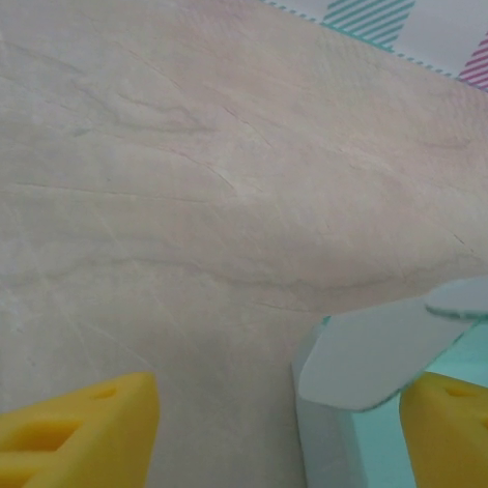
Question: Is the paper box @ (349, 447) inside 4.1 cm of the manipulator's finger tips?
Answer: No.

